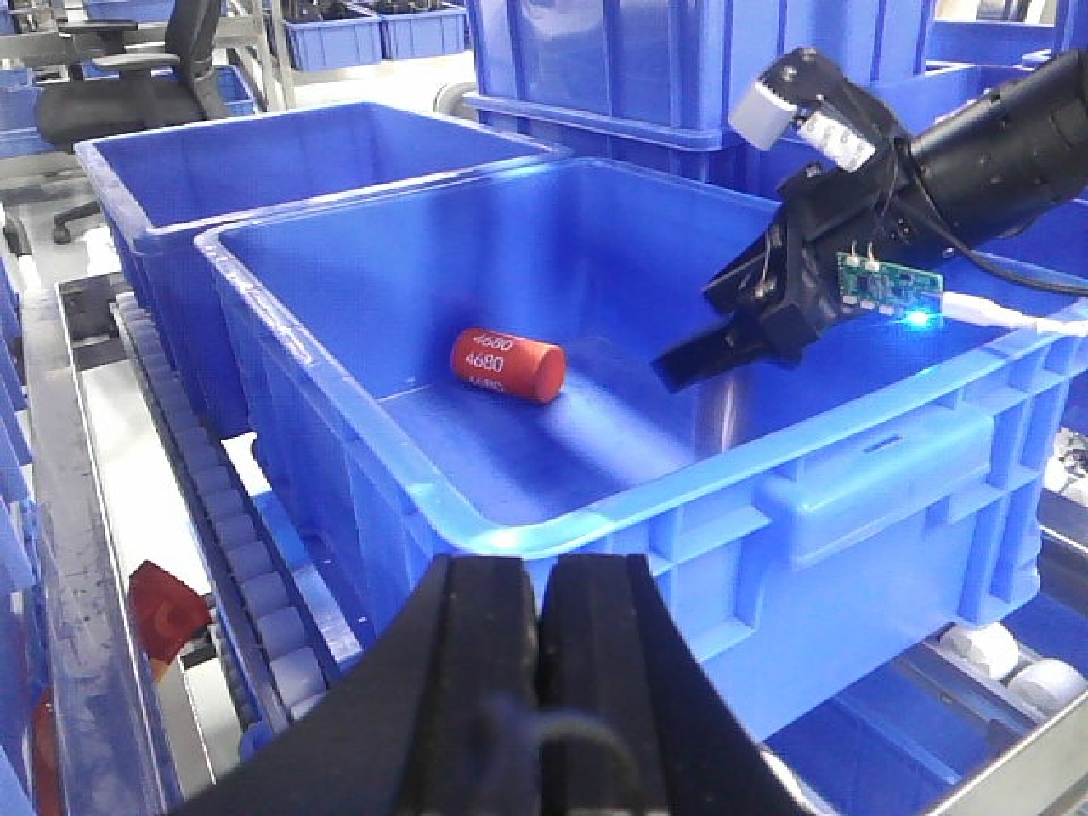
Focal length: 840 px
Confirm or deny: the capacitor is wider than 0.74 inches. Yes.
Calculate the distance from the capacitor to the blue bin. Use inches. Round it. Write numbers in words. Fourteen inches.
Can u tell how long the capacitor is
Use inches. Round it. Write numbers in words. Four inches.
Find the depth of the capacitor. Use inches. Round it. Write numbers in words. Twenty-five inches.
